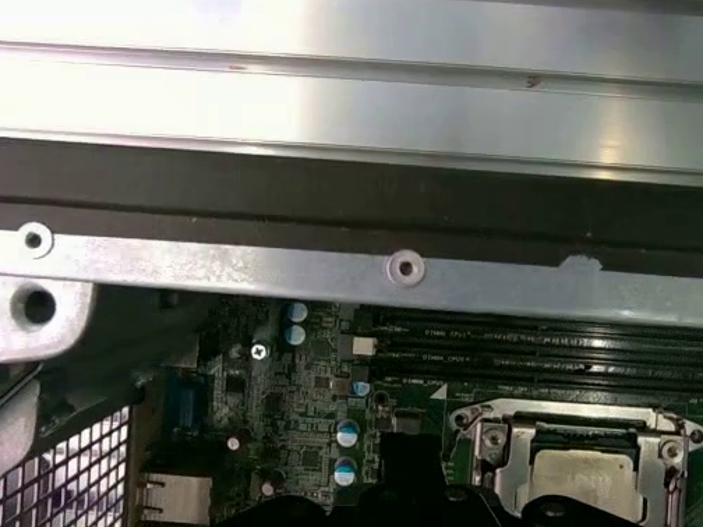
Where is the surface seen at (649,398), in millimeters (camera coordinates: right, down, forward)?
(118, 53, 216)

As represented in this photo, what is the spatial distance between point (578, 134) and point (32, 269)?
0.23m

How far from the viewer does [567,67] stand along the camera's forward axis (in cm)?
24.3

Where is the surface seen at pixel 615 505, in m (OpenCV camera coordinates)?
(0.101, 0.093, 0.210)

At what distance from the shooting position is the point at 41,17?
24.8cm

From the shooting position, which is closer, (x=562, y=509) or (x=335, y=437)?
(x=562, y=509)

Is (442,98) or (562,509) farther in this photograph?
(442,98)

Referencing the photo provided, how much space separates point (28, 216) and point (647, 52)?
0.848 ft

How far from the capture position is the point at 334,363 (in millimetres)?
222

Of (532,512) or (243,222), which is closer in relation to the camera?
(243,222)

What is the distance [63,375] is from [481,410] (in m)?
0.16

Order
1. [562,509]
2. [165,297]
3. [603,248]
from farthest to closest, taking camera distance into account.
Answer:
[165,297]
[562,509]
[603,248]

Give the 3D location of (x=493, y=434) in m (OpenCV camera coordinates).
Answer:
(0.055, 0.066, 0.213)

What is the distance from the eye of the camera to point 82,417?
0.16 metres

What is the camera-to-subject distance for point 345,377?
0.22 meters

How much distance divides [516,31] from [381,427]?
0.18 m

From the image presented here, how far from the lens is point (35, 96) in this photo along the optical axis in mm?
250

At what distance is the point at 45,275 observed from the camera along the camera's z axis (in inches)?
2.98

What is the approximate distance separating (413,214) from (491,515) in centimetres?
6.7

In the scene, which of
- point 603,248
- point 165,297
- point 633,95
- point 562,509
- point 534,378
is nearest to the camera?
point 603,248

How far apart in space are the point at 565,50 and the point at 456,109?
5.6cm

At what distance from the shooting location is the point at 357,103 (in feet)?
0.81

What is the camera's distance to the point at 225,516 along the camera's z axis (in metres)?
0.21
